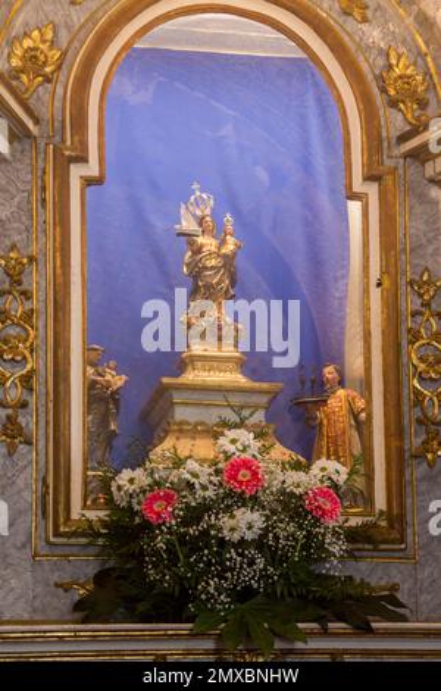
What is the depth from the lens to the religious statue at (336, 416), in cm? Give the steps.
Edge pixels: (335, 365), (322, 459)
Physical size across the line of sight: about 34.4 cm
Size in pixels = sqrt((335 - 322)^2 + (459 - 365)^2) = 95 px
Focal length: about 1620 px
Depth = focal length * physical size / size in pixels = 1620 * 34.4 / 95 = 586.6 cm
